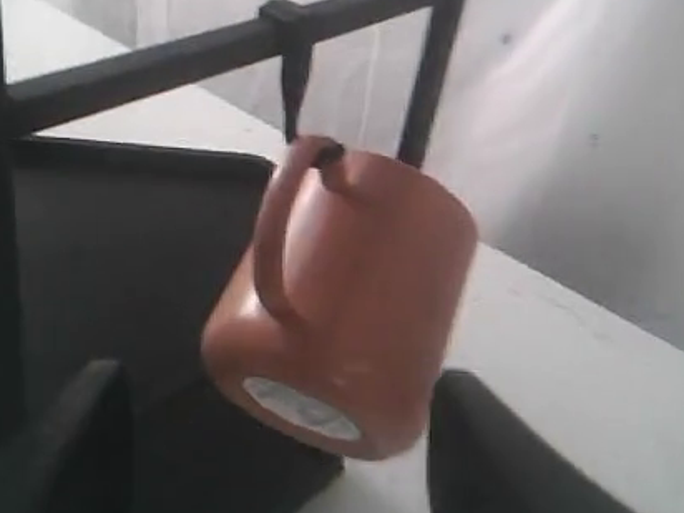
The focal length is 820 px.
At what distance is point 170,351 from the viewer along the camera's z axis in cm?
34.0

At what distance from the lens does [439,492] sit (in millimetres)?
116

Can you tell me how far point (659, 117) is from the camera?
27.54 inches

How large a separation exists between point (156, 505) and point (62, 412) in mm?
394

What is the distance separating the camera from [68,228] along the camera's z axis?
0.393 metres

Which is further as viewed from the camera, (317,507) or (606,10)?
(606,10)

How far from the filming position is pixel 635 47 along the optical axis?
69.2 cm

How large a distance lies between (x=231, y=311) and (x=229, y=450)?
23.3 cm

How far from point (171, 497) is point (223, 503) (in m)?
0.030

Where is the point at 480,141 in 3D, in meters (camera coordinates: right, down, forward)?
(0.136, -0.113, 0.815)

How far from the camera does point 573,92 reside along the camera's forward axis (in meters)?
0.737

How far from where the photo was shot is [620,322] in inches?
28.17

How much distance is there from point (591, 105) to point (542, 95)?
0.047m

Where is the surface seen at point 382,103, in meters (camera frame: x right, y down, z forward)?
(0.044, -0.167, 0.891)

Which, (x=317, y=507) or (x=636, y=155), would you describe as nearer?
(x=317, y=507)

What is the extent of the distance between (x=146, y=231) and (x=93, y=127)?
427 mm

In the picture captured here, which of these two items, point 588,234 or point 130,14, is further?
point 130,14

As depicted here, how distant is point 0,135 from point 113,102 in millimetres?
42

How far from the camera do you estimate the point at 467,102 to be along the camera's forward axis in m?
0.809

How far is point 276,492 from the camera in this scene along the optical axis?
48.3 centimetres

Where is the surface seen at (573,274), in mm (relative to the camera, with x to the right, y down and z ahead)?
(219, 16, 803)

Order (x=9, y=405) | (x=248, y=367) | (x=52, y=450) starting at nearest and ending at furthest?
(x=52, y=450) < (x=9, y=405) < (x=248, y=367)

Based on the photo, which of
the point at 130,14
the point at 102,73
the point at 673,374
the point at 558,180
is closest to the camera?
the point at 102,73
